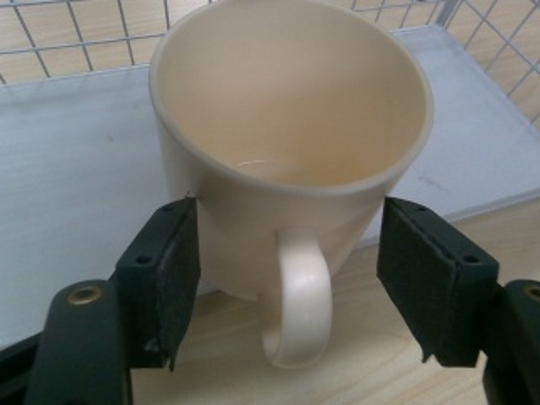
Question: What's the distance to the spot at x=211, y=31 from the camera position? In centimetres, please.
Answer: 13.5

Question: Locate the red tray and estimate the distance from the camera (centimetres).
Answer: Not found.

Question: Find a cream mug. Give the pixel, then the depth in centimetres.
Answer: x=294, y=144, 19.1 cm

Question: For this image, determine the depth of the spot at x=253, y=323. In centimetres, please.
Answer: 17.2

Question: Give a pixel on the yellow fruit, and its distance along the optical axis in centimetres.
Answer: No yellow fruit in this image.

